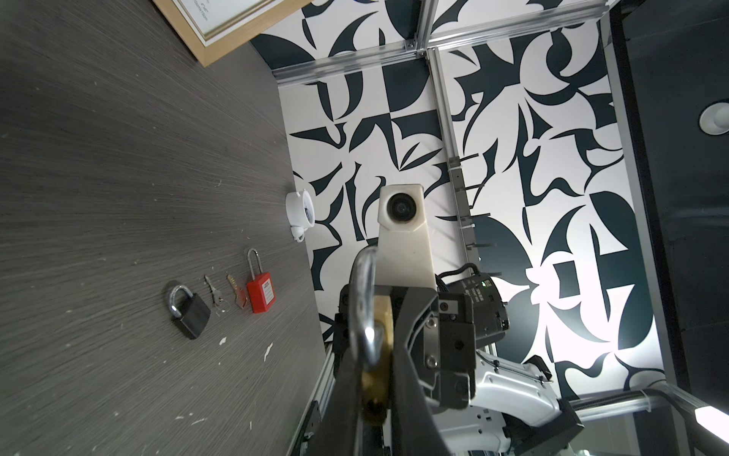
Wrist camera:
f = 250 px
Prompt: Left or right of the gripper: the red padlock at [259, 285]?
Response: left

Prompt: How far back from the lens is the black padlock at [191, 314] (mm)?
Response: 248

Prompt: I need the approach-axis distance from the fingertips to the red padlock at [259, 285]. Measure in mm.
Response: 230

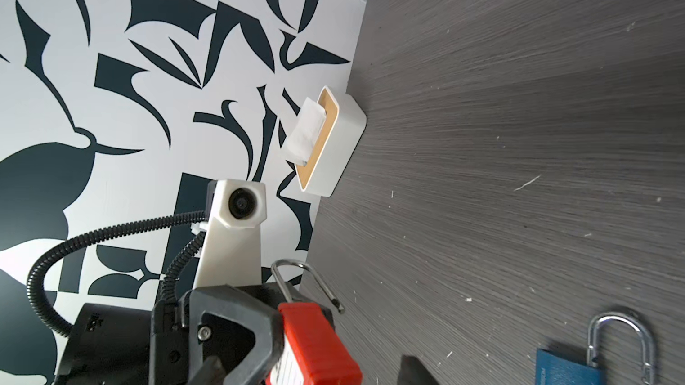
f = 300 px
Prompt: How far back from the lens is the red padlock (mm)?
Response: 98

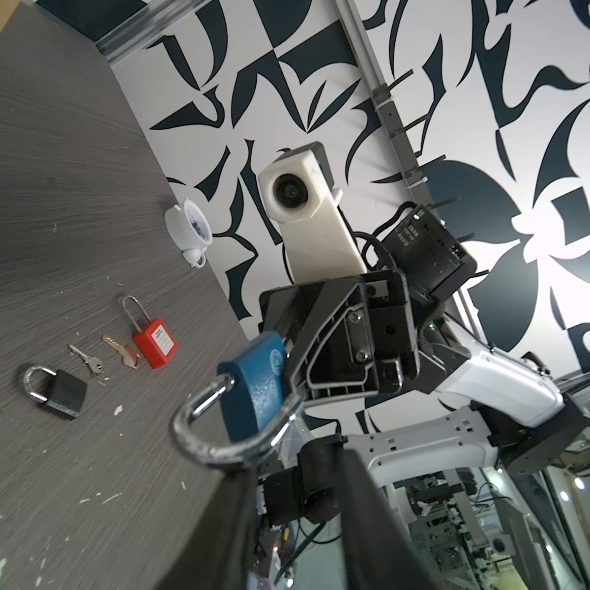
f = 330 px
Prompt: How far back from the lens is the red padlock at [155, 342] (mm)?
Response: 393

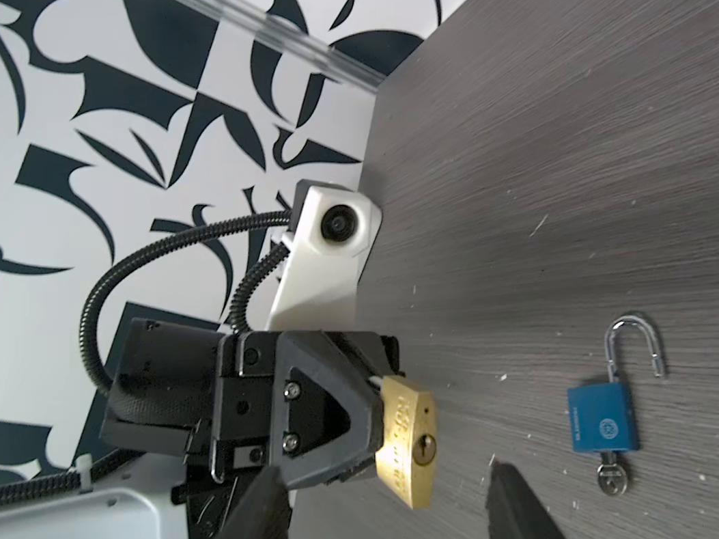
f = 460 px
Prompt: How far back from the lens is the blue padlock at [603, 427] (mm)?
Response: 264

